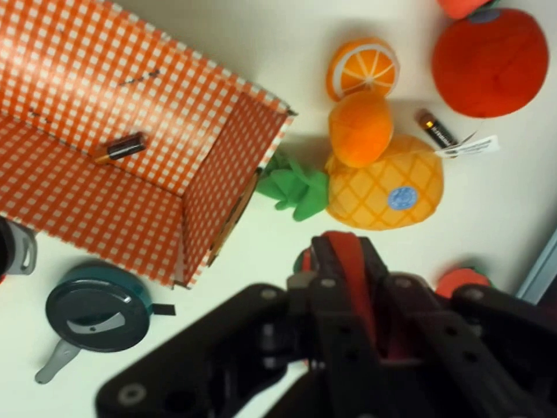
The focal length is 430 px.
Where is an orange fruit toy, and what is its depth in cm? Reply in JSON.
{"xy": [365, 67], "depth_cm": 32.5}
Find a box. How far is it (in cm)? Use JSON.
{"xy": [27, 79], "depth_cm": 36.5}
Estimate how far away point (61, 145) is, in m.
0.393
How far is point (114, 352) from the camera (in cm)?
49.4
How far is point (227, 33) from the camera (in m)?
0.352
